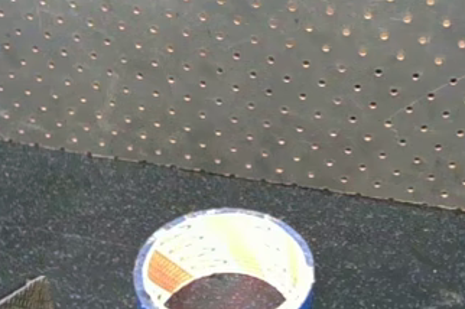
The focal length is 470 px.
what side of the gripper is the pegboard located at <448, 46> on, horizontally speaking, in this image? right
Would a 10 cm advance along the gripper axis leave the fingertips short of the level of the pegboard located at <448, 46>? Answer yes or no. yes
